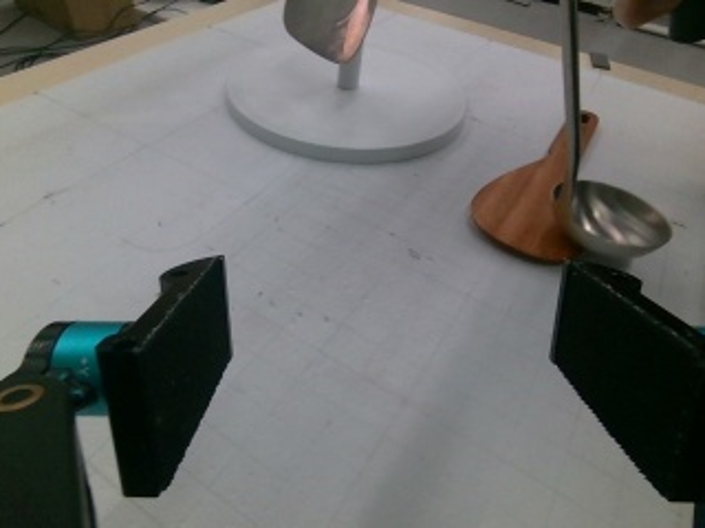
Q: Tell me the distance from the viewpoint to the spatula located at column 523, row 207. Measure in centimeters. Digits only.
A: 32.2
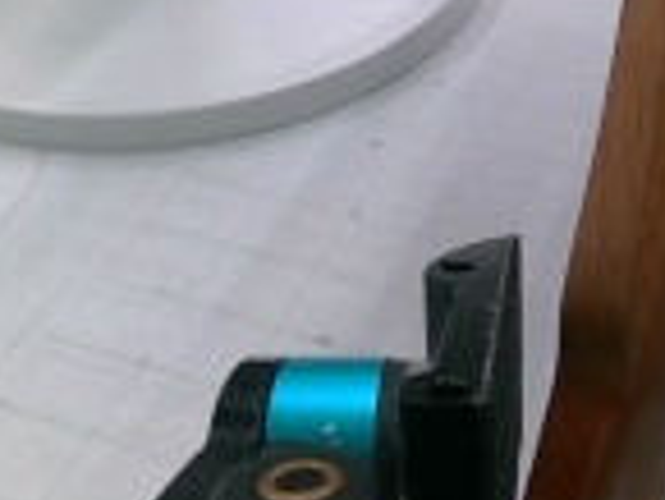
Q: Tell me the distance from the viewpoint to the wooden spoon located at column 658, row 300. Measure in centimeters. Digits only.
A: 7.4
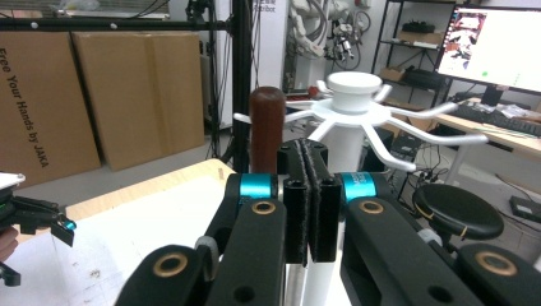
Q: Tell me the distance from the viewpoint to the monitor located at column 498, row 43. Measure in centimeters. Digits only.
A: 135.3
